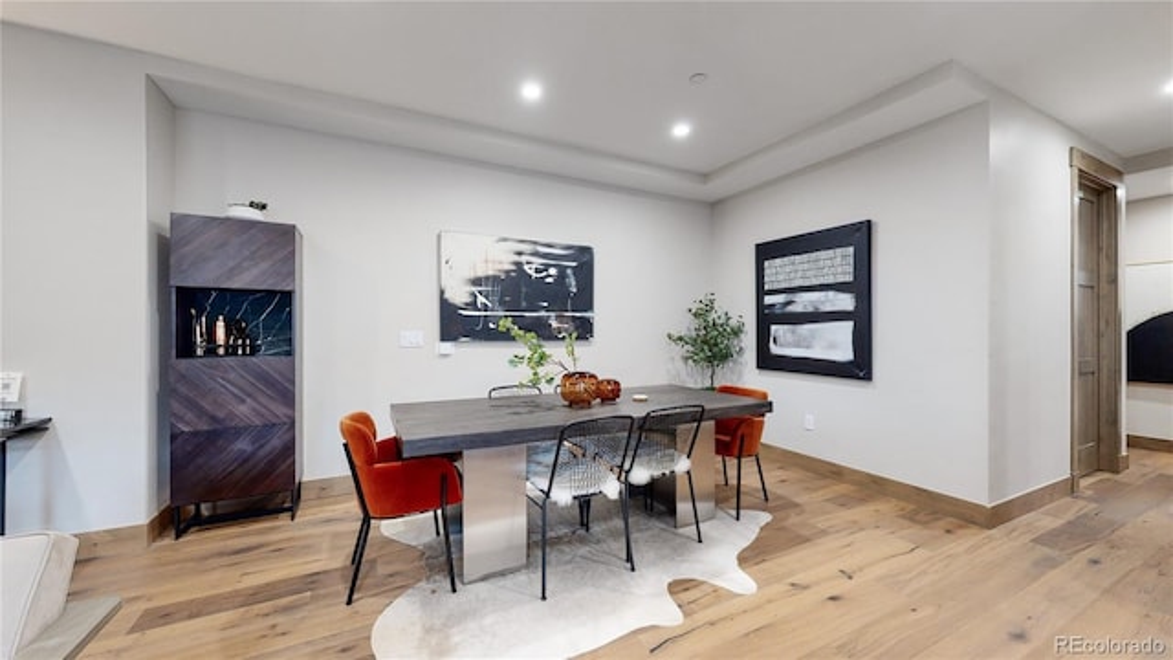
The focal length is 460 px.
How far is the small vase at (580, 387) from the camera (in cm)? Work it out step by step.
Edges: (557, 389), (598, 389)
Physical size ≈ 25.2 cm
Apparent size = 598 − 557 = 41 px
Depth = focal length × physical size ÷ apparent size = 460 × 25.2 ÷ 41 = 282.7 cm
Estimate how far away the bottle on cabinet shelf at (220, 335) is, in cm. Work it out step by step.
Edges: (219, 315), (222, 356)
Physical size ≈ 26.6 cm
Apparent size = √((222 − 219)² + (356 − 315)²) = 41 px
Depth = focal length × physical size ÷ apparent size = 460 × 26.6 ÷ 41 = 298.4 cm
